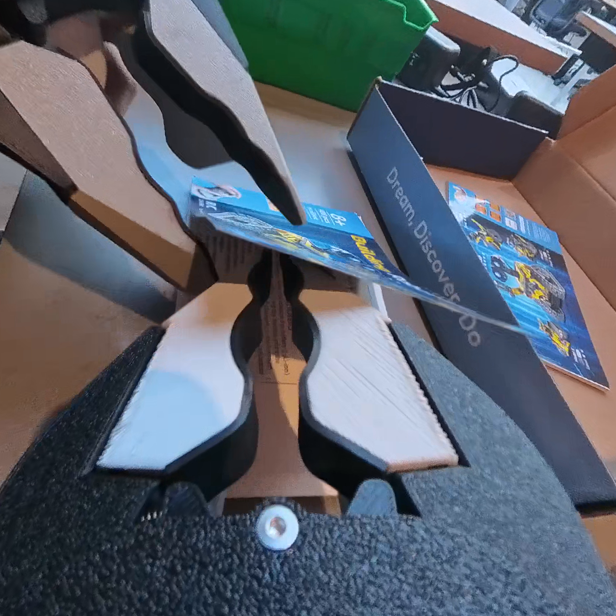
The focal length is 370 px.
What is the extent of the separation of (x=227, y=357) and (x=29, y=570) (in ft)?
0.156

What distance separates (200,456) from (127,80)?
0.569 feet

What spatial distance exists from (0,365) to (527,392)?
243mm

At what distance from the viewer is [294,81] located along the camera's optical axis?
0.368 metres

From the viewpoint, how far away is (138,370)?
80 millimetres

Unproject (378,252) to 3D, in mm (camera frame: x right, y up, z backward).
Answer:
(46, 38, -250)

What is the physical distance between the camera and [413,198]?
267 mm

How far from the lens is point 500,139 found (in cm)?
39.3

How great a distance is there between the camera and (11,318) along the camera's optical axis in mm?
158

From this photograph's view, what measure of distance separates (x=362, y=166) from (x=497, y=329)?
0.187 meters

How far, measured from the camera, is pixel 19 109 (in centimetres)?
9.4

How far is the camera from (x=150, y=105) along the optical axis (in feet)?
0.920

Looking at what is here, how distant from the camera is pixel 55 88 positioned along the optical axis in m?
0.099

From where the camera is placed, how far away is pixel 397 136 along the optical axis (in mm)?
281

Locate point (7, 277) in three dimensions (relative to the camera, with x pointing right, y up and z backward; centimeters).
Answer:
(-14.7, 1.5, -16.7)

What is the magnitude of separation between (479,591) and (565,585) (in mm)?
14

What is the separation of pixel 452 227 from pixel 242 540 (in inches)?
8.85

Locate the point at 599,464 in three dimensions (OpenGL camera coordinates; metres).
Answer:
(0.120, -0.064, -0.167)
